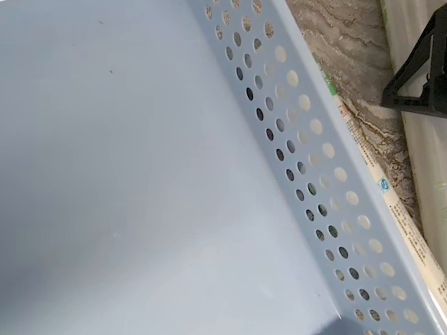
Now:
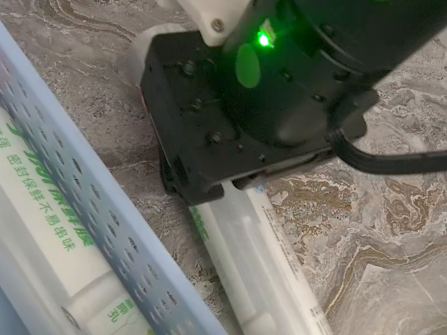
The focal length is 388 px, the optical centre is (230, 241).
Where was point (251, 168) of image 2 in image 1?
moved
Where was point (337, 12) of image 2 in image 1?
moved
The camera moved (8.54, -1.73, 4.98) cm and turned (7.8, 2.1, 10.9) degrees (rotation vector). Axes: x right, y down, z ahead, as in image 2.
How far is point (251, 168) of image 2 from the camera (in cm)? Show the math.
Same point in image 1: it moved, so can't triangulate
Estimated depth ≈ 18.6 cm
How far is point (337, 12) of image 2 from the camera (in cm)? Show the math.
Same point in image 1: it moved, so can't triangulate
Estimated depth ≈ 13.0 cm
